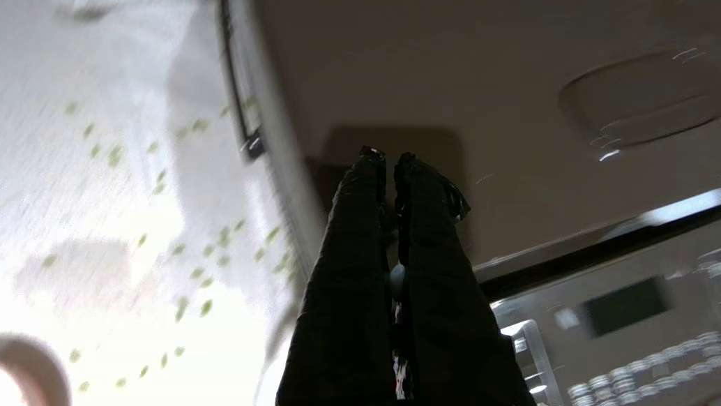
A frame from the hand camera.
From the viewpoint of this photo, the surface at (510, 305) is 8.7in away.
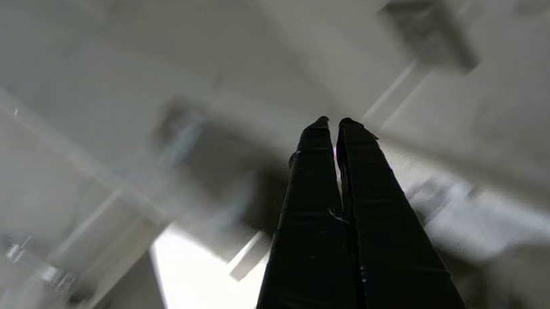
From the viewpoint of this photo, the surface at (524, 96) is 16.2in away.
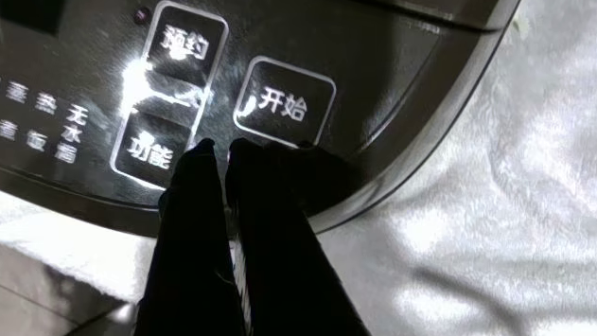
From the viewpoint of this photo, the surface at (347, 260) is 12.9in away.
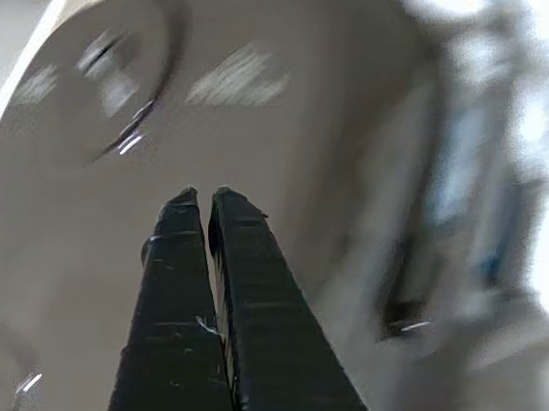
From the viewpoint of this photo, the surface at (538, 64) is 16.1in away.
